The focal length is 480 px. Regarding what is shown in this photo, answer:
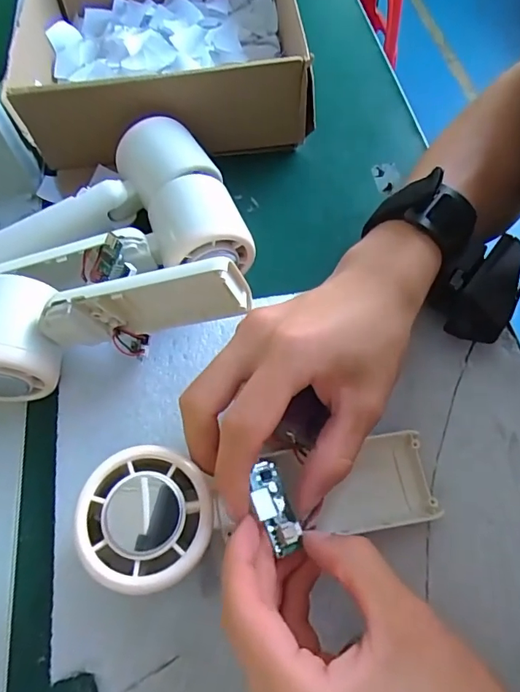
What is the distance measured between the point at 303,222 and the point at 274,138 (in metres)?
0.073

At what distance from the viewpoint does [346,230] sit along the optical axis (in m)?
0.341

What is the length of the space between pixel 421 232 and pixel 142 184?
0.179 meters

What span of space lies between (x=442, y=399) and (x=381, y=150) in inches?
8.11

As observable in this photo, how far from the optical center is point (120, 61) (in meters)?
0.377

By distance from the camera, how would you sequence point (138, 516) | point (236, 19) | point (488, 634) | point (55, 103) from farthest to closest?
point (236, 19), point (55, 103), point (488, 634), point (138, 516)

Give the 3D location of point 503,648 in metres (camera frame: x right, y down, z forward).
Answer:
(0.109, 0.134, 0.224)

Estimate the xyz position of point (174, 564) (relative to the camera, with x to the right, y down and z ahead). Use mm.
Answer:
(-33, 85, 196)

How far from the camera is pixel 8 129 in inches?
12.44

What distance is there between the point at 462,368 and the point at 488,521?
0.084 meters

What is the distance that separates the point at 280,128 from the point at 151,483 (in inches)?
10.68

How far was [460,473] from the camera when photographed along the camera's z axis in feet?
0.844

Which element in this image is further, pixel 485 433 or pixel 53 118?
pixel 53 118

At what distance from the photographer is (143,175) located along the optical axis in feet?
1.017

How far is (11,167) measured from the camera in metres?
0.330

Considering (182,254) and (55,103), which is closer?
(182,254)

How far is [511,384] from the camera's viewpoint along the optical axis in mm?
276

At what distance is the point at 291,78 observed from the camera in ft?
1.042

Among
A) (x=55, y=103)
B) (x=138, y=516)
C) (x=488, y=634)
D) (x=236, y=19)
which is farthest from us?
(x=236, y=19)

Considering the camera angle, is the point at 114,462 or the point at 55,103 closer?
the point at 114,462

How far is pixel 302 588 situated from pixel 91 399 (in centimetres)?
15.3

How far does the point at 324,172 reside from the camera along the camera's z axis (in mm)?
366

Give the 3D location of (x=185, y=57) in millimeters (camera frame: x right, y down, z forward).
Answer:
(-59, -229, 372)
